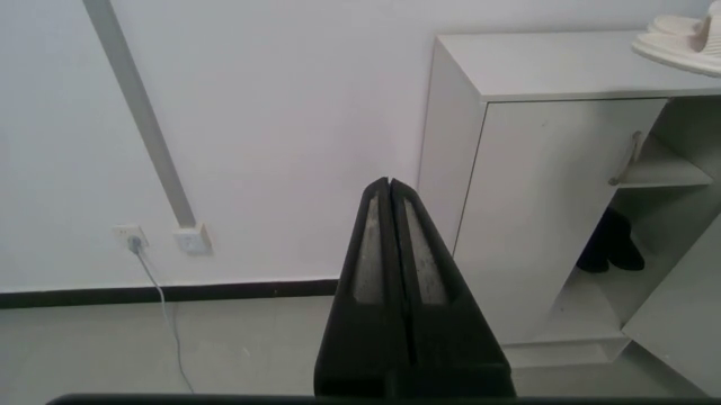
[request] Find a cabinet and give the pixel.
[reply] column 541, row 225
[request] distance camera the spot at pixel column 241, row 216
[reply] 90.8 cm
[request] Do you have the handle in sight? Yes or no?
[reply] yes
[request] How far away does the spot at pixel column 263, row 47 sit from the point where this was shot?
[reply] 65.4 cm
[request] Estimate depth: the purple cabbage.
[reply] not in this picture
